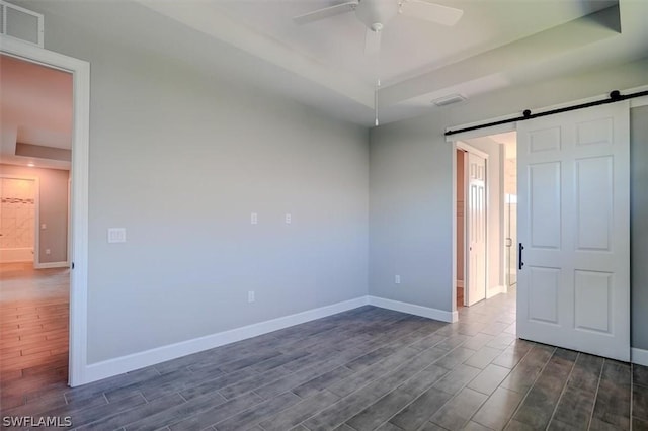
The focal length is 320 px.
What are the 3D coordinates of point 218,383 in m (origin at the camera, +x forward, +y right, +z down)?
(2.60, -0.86, 1.37)

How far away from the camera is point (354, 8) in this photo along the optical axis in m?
2.25

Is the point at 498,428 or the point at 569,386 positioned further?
the point at 569,386

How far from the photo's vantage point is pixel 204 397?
2.40 m

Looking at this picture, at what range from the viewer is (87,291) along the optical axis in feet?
8.50

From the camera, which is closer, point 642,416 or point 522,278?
point 642,416

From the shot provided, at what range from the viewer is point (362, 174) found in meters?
5.16

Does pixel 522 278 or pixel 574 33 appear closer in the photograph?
pixel 574 33

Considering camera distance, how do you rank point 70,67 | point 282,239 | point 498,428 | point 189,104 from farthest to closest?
point 282,239, point 189,104, point 70,67, point 498,428

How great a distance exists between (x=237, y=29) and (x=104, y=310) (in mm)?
2672

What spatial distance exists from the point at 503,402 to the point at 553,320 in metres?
1.59

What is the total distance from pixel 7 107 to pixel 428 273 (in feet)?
21.3

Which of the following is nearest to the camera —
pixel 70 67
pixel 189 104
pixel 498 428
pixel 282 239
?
pixel 498 428

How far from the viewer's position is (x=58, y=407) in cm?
224

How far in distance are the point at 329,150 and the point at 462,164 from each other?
3.01m

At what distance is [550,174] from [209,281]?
12.5ft

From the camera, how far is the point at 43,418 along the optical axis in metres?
2.12

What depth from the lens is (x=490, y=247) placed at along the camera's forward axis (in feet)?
19.1

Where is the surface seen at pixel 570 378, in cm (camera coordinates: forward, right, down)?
(271, 208, 138)

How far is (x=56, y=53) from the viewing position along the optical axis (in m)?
2.46

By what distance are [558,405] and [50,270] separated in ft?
35.3

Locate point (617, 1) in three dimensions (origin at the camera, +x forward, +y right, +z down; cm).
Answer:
(252, 230, -168)

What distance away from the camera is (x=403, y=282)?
474cm
